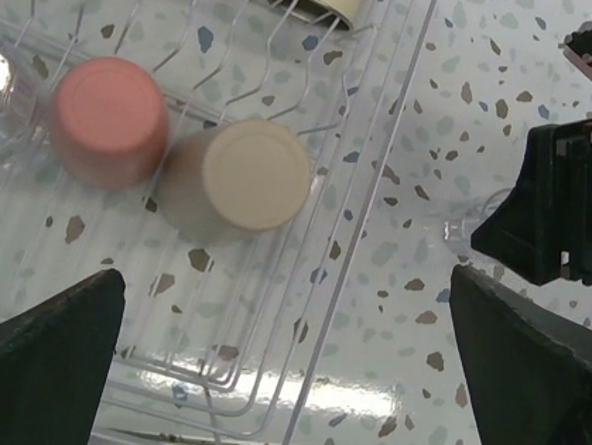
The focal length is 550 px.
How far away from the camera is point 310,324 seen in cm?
45.4

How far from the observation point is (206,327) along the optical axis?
43.0 centimetres

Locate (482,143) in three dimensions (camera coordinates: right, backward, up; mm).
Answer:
(175, -505, 74)

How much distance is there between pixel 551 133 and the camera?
1.024ft

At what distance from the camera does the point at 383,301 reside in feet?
1.551

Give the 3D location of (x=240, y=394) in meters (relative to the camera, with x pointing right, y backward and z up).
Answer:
(-0.042, -0.437, -0.132)

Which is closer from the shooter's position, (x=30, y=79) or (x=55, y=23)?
(x=30, y=79)

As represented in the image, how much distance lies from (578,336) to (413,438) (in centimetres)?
42.1

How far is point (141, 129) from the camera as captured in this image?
0.294 meters

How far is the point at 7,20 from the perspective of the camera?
0.395 m

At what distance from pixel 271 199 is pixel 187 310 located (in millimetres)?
170

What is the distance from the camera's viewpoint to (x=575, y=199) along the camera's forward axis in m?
0.313

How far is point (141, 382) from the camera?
41.7 centimetres

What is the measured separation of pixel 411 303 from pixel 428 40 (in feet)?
0.783

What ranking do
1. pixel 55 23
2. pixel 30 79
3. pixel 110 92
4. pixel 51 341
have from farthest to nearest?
pixel 55 23 > pixel 30 79 > pixel 110 92 > pixel 51 341

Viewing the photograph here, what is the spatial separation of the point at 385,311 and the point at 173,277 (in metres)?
0.179

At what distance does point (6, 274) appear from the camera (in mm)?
392

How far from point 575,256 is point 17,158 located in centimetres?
37.8

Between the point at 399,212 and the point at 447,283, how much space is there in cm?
7.8

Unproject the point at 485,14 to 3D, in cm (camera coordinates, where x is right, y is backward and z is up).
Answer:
(18.3, -51.1, 20.0)

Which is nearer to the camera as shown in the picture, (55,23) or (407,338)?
(55,23)

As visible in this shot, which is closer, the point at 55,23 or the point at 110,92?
the point at 110,92

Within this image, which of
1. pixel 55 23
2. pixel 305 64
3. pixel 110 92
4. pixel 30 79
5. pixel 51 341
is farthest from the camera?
pixel 305 64
